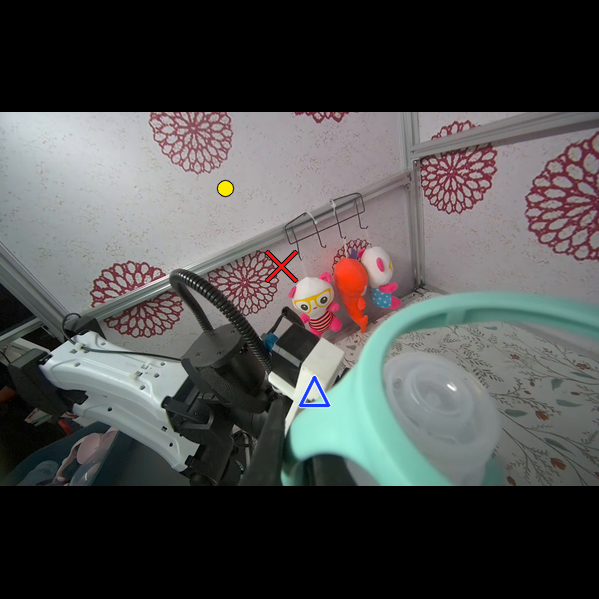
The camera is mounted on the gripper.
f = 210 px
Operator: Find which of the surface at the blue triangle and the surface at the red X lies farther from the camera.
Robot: surface at the red X
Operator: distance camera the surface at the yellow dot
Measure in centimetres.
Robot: 52.2
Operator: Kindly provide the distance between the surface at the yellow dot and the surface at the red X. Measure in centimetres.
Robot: 24.2
